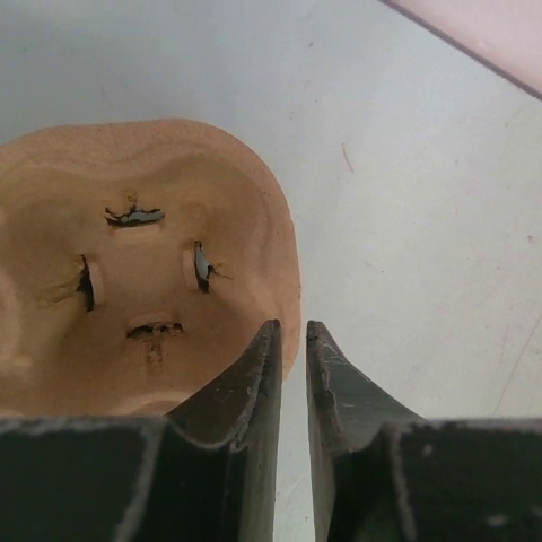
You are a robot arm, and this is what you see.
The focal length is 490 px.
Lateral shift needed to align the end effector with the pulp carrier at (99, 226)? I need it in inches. My estimate is 2.9in to the left.
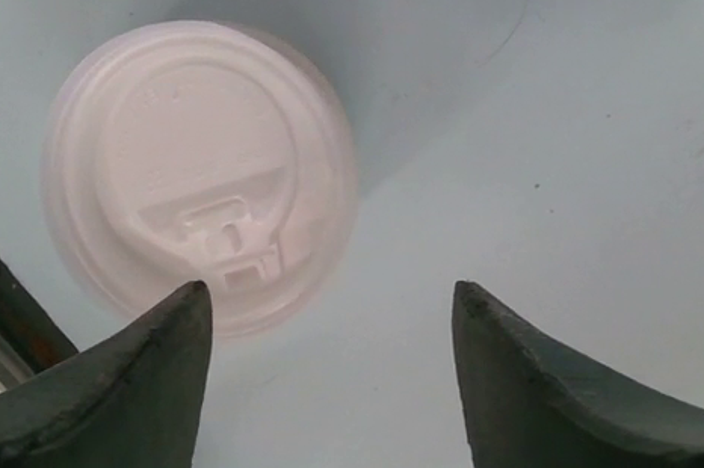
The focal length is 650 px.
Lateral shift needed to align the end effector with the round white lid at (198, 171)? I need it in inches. My estimate is 1.5in to the left.
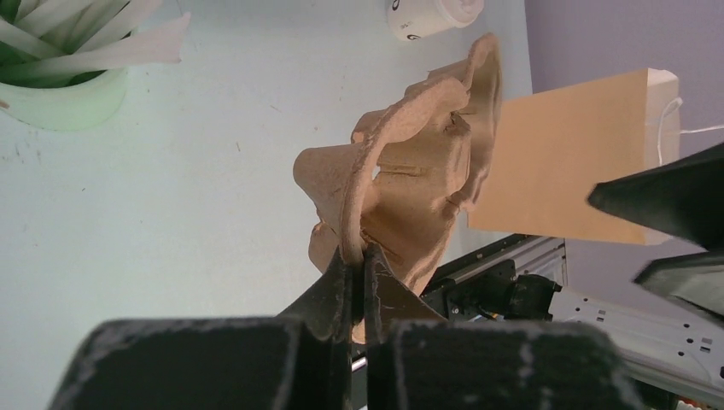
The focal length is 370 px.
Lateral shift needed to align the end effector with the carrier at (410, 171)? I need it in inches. My estimate is 1.1in to the right.
